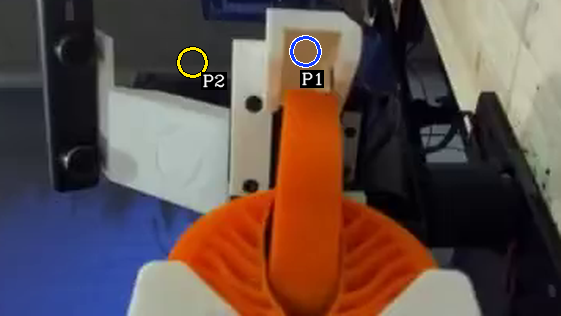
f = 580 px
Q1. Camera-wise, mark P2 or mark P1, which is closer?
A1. Mark P1, it seems.

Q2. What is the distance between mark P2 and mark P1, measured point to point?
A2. About 300.0cm.

